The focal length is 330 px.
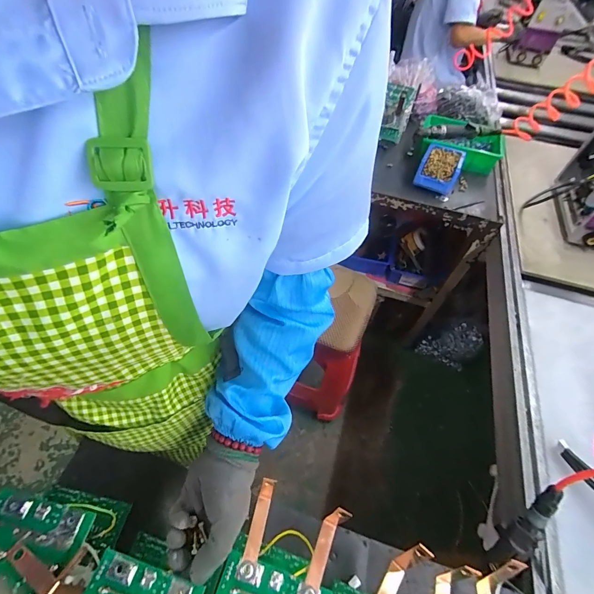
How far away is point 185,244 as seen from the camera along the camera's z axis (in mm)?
185

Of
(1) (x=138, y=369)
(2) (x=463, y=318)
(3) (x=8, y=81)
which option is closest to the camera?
(3) (x=8, y=81)

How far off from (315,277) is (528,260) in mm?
761

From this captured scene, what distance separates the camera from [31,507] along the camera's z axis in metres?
0.355

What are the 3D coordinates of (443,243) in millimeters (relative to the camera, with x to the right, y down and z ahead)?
(531, -196, 1206)

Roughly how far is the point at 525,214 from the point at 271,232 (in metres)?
1.081

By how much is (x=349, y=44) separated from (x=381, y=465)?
133.9 centimetres

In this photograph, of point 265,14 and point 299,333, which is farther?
point 299,333

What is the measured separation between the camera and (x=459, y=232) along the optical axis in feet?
3.837

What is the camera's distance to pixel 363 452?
1.252 meters

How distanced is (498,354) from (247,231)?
734 millimetres

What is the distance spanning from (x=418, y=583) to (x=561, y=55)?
7.893 feet

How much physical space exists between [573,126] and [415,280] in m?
0.684

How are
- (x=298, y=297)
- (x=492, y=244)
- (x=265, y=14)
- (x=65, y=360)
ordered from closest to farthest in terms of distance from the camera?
(x=265, y=14), (x=65, y=360), (x=298, y=297), (x=492, y=244)

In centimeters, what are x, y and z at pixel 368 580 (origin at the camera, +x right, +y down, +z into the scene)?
(9.4, 37.4, 43.9)

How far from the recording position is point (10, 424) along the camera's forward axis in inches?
45.19

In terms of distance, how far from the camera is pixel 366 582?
0.437 m

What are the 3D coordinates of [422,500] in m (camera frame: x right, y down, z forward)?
(0.441, 0.715, 1.173)

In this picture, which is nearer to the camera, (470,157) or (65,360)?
(65,360)

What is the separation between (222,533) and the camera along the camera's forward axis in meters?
0.330

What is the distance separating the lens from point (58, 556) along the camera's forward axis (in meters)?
0.340

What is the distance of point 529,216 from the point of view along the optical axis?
3.229 feet

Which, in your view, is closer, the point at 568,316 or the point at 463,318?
the point at 568,316
